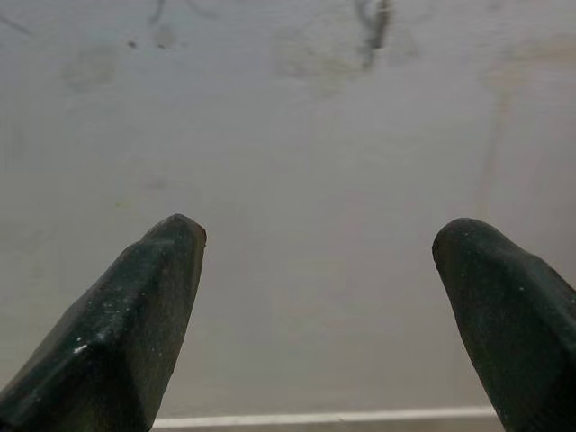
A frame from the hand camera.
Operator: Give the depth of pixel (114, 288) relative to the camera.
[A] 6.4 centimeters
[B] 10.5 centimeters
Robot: [A] 6.4 centimeters
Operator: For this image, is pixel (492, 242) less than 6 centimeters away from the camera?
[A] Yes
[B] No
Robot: [B] No
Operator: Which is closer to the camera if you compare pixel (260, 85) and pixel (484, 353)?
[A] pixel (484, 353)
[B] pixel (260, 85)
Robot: [A] pixel (484, 353)
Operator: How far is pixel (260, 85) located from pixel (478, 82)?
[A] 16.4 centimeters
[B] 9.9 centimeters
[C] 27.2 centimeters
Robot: [C] 27.2 centimeters
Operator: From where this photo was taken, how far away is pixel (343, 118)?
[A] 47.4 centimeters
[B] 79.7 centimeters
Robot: [A] 47.4 centimeters
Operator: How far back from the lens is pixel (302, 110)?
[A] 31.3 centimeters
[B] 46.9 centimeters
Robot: [B] 46.9 centimeters
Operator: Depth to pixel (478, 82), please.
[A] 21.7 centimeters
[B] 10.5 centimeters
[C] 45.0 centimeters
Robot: [C] 45.0 centimeters
